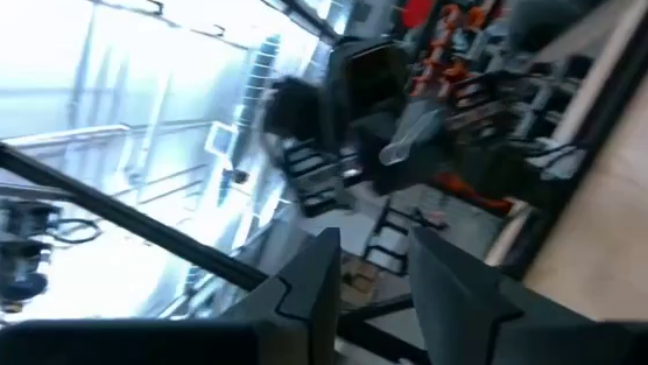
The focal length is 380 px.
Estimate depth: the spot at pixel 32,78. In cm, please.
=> Roughly 224.5 cm
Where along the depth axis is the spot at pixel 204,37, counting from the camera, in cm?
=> Roughly 346.6 cm
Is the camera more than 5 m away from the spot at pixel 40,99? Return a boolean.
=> False
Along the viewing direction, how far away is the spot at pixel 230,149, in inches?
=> Roughly 167.4 in
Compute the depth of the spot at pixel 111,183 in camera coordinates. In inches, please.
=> Roughly 126.6 in
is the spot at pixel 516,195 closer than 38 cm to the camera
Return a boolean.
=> False
